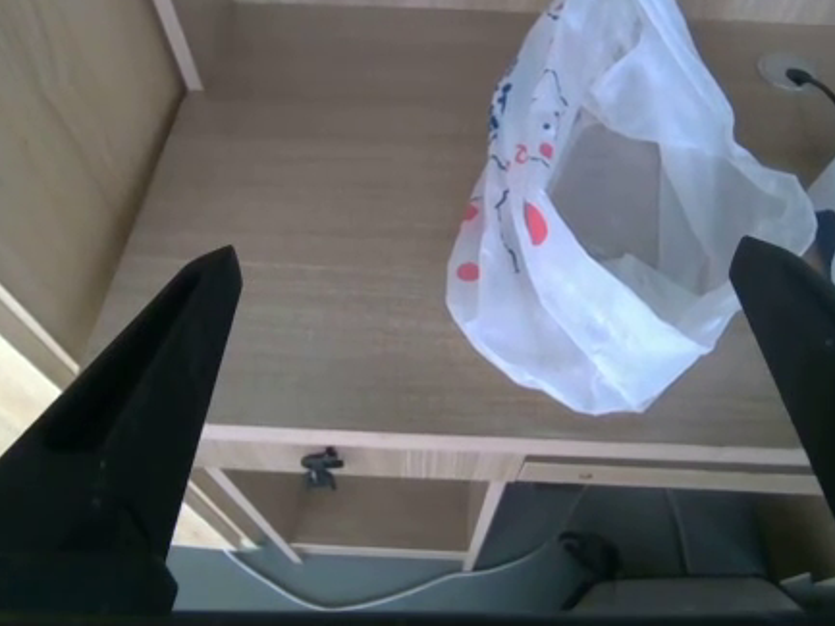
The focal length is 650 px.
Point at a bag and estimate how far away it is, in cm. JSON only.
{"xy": [623, 193], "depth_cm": 52.2}
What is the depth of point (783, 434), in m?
0.419
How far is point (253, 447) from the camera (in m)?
0.475
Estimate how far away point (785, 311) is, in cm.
10.8
